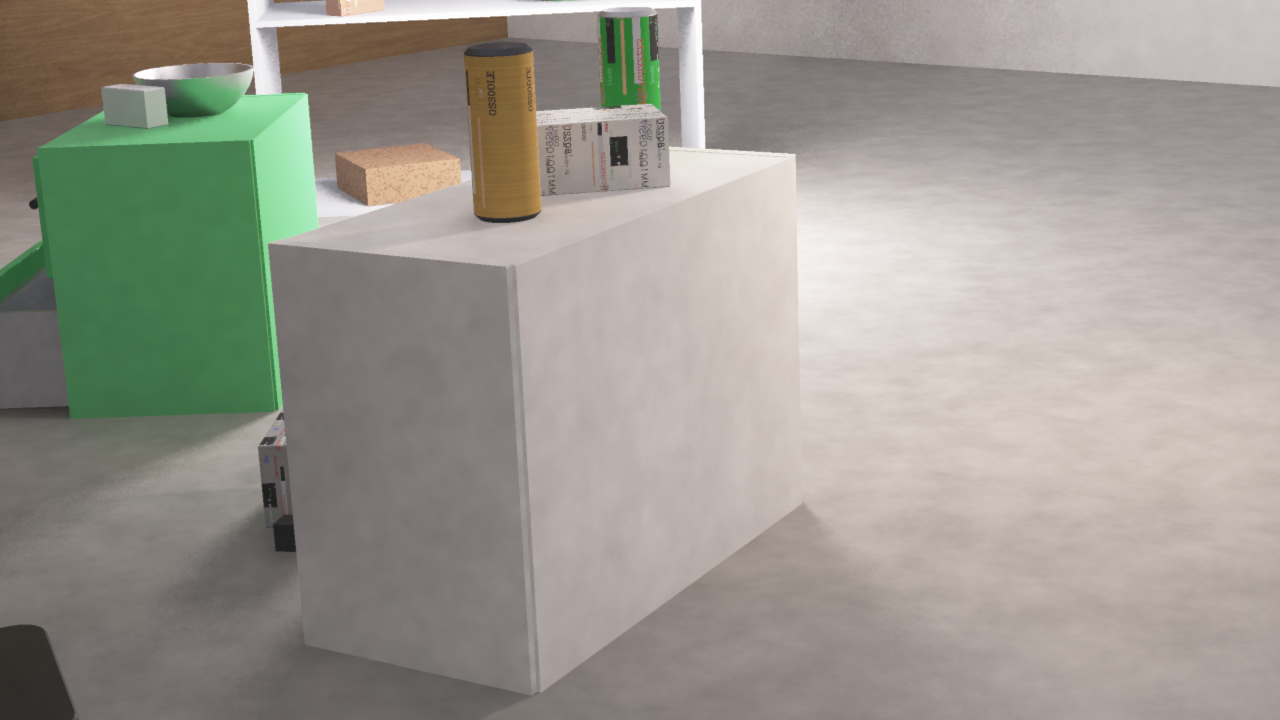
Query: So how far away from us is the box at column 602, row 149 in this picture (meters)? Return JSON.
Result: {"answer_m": 1.64}
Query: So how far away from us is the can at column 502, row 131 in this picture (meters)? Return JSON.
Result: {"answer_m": 1.52}
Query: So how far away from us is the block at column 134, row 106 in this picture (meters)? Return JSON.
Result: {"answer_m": 2.24}
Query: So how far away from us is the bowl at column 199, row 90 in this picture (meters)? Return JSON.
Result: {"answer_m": 2.27}
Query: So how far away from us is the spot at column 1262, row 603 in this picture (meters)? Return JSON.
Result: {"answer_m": 1.60}
